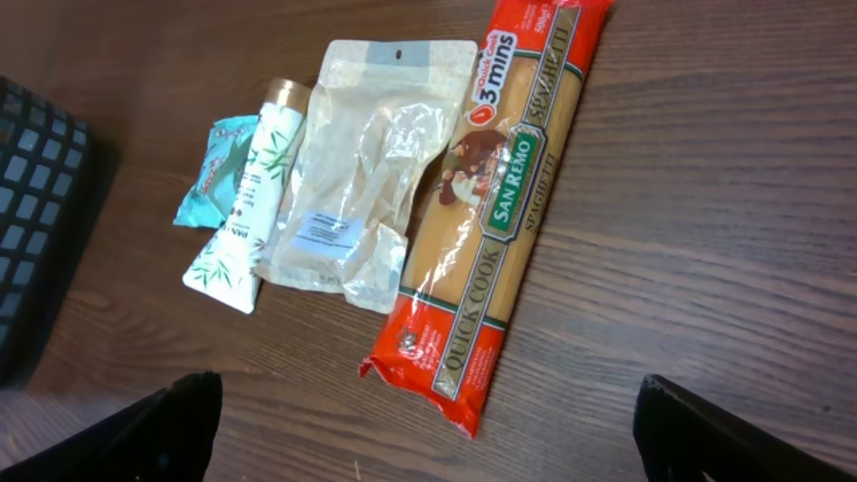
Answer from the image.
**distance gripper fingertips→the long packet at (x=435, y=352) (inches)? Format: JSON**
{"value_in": 7.0}

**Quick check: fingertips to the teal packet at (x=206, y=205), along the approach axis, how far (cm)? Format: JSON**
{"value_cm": 31.8}

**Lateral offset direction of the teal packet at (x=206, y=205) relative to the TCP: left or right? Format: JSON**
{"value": "left"}

